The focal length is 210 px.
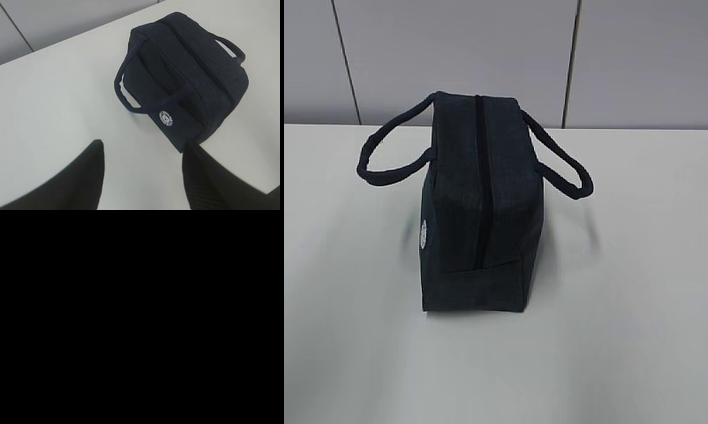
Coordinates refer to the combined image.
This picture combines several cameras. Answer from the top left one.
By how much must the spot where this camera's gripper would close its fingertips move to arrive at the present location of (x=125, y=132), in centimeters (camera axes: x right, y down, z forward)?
(-3.4, 3.4, 29.4)

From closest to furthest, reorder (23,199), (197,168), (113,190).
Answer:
1. (23,199)
2. (197,168)
3. (113,190)

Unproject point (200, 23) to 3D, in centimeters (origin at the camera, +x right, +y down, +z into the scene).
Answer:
(15.2, -19.4, 56.0)

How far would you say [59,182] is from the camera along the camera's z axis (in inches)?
3.00

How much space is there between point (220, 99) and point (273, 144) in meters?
0.24

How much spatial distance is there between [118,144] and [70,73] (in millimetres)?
195

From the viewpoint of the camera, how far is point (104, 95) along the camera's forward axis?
1.480 feet

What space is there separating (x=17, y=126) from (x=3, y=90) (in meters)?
0.09

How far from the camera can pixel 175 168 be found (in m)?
0.39

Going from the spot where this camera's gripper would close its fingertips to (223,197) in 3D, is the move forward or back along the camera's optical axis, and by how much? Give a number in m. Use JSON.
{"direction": "back", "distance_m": 0.051}

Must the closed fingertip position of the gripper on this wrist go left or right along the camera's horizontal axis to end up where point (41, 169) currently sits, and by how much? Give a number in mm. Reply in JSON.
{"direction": "left", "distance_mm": 176}

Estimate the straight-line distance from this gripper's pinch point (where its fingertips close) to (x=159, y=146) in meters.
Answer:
0.29

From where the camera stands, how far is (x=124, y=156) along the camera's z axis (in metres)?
0.39

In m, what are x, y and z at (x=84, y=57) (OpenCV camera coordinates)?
(-0.130, -0.095, 0.498)

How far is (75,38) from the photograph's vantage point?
0.53 m

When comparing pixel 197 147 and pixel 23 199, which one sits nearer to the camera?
pixel 23 199

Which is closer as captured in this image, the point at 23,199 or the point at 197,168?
the point at 23,199

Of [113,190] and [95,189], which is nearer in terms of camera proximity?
[95,189]

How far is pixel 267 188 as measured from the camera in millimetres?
376

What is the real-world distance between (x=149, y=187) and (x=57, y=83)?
0.926 feet

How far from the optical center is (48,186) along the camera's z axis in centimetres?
7.4

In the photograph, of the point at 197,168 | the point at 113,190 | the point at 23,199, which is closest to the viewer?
the point at 23,199

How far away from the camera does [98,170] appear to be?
104 mm

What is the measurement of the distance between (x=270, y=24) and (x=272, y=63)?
0.428ft

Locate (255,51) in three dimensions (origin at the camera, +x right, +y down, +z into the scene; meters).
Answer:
(0.272, -0.113, 0.520)

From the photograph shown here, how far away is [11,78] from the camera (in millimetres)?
464

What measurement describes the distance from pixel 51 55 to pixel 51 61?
0.02 meters
